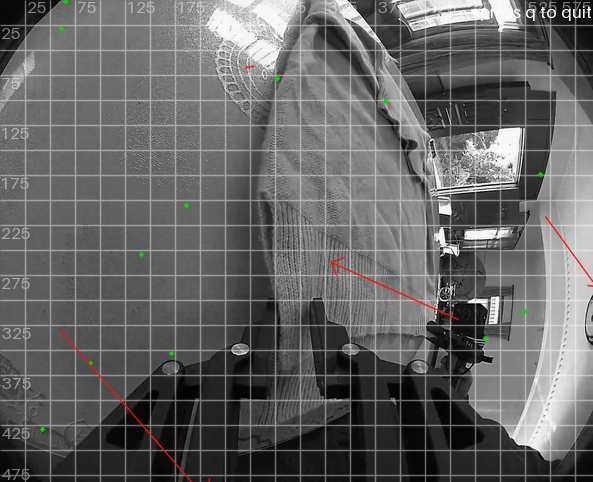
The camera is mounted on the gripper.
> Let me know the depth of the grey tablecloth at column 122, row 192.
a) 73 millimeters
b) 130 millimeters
a) 73 millimeters
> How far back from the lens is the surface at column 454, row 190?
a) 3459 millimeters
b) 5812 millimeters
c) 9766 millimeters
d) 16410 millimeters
a) 3459 millimeters
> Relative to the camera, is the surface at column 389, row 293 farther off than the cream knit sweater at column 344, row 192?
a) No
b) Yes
b) Yes
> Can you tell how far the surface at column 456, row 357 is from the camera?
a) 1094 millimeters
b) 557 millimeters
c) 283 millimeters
c) 283 millimeters
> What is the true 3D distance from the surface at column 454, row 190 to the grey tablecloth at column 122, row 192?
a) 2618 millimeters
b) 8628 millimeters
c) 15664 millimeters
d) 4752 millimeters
d) 4752 millimeters
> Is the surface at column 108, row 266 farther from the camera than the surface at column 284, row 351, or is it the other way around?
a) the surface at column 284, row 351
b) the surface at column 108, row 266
a) the surface at column 284, row 351
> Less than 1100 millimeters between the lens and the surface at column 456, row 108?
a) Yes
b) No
b) No
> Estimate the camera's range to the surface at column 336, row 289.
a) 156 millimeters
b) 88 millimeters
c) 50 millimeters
a) 156 millimeters
